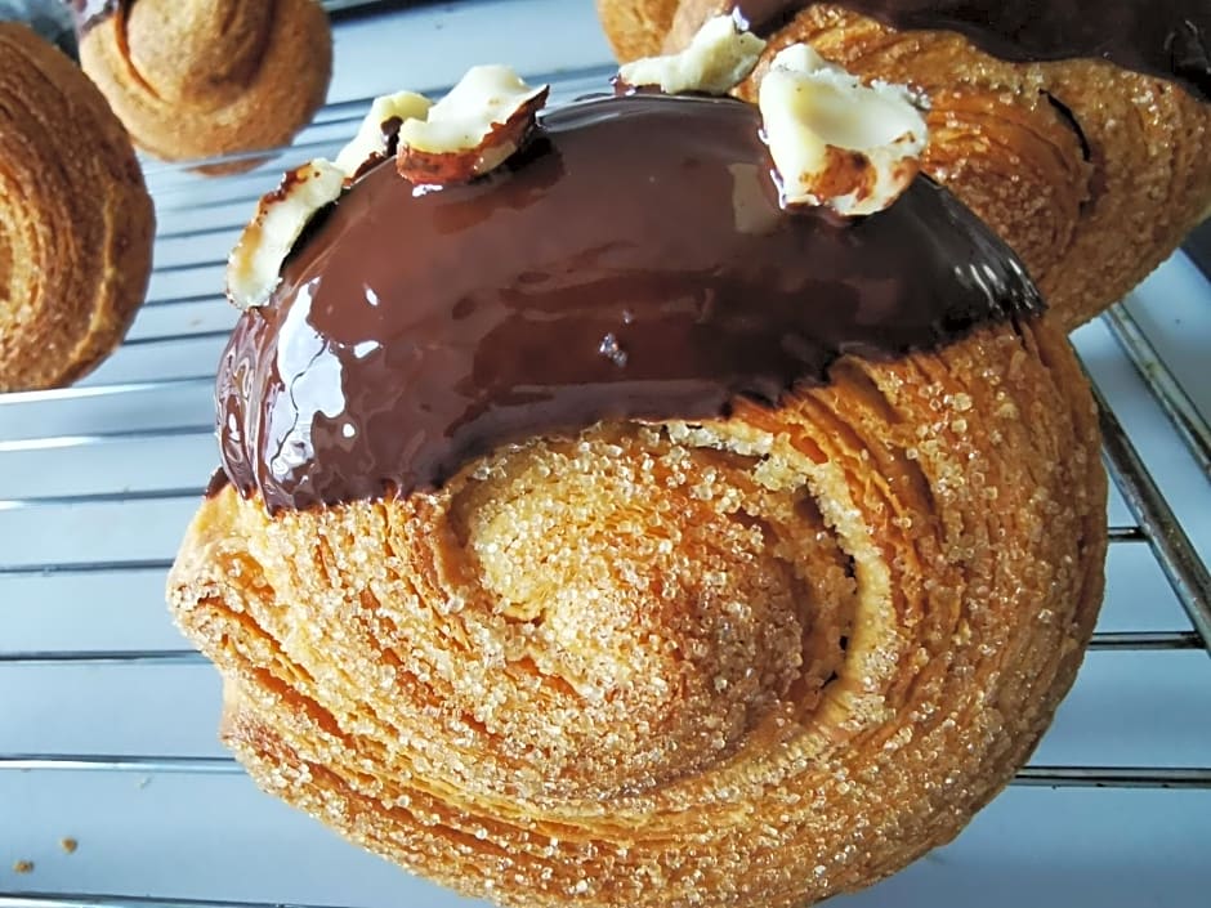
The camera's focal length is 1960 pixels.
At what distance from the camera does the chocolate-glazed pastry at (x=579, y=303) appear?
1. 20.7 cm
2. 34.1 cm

1.

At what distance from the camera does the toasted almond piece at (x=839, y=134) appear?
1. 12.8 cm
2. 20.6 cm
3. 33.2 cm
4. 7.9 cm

2.

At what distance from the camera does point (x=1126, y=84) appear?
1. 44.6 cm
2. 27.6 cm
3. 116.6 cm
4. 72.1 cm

2.

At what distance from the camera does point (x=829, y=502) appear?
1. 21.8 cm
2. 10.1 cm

1.

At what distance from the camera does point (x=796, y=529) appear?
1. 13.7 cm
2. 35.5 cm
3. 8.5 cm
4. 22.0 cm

4.

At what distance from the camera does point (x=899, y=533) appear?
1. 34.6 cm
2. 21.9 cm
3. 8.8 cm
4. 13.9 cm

2.

